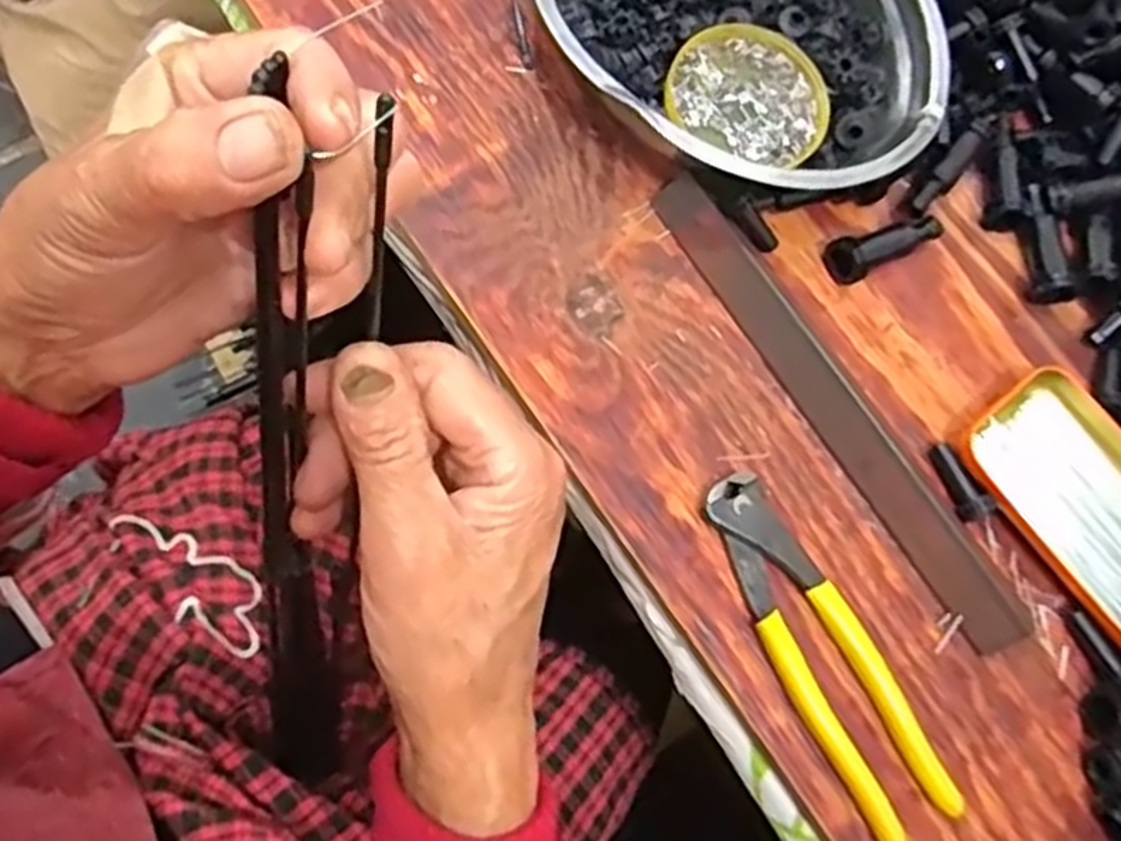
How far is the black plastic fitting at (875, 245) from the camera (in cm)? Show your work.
Endpoints: (828, 274), (935, 217)
Actual size: about 6.3 cm
Size in the image = sqrt((935 - 828)^2 + (274 - 217)^2) = 121 px
Focal length: about 980 px
Distance from the camera = focal length * actual size / size in the image = 980 * 6.3 / 121 = 51.0 cm
